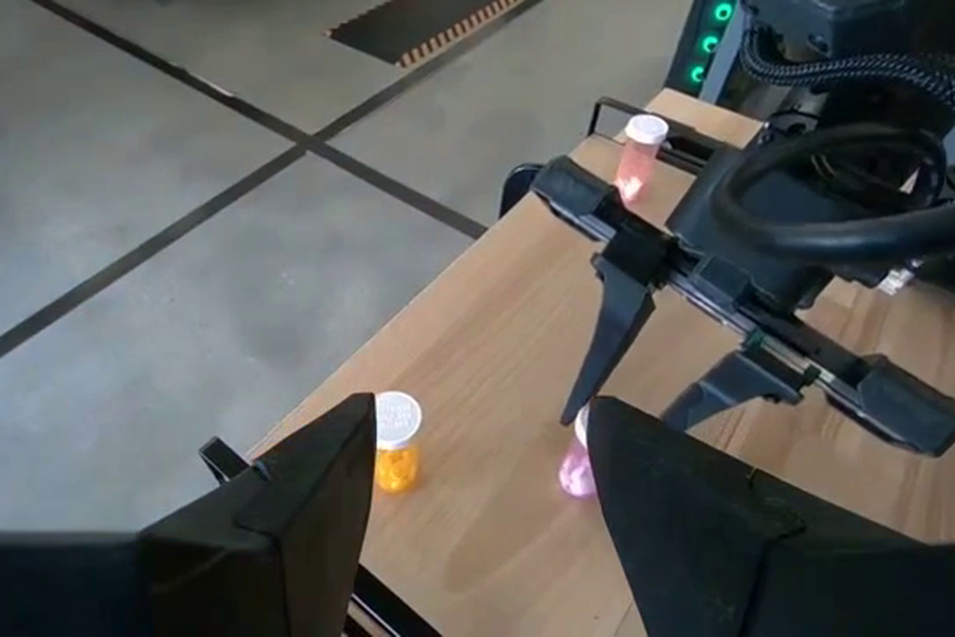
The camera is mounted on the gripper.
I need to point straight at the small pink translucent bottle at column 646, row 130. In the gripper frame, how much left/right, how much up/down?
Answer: 13.5 centimetres to the right / 4.6 centimetres up
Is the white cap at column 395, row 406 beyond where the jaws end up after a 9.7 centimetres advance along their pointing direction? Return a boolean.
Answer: true
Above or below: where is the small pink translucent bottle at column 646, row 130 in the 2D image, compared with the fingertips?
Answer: above
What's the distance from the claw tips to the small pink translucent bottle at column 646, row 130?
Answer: approx. 36.0 centimetres
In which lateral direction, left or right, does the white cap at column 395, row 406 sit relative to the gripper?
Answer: left
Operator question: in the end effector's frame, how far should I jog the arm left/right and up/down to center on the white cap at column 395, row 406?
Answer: 3.1 centimetres to the left / 6.6 centimetres down
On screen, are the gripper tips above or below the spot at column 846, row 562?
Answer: above
